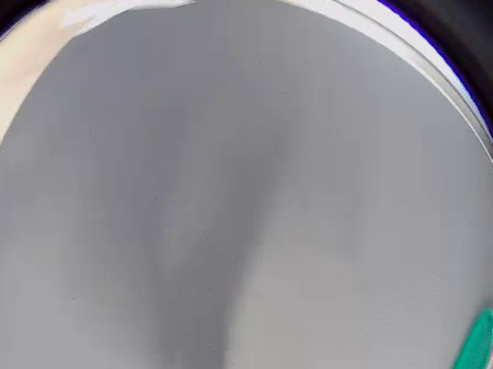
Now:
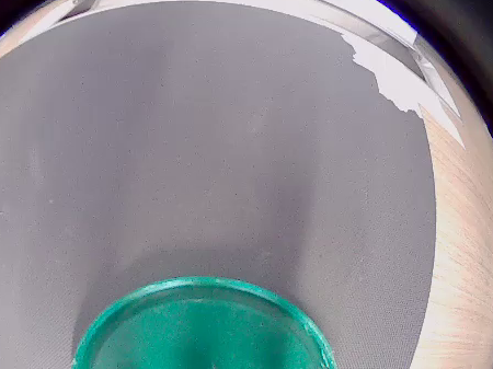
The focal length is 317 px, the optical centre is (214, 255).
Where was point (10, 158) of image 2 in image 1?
[439, 218]
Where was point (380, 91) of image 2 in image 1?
out of view
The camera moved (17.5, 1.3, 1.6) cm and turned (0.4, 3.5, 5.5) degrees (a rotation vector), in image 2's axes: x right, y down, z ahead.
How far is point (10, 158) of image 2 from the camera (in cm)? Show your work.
In image 1: (439, 218)
Lens distortion: too large to triangulate
Depth: about 8.7 cm
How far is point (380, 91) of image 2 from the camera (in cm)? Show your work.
In image 1: out of view, so can't triangulate
Depth: about 9.1 cm
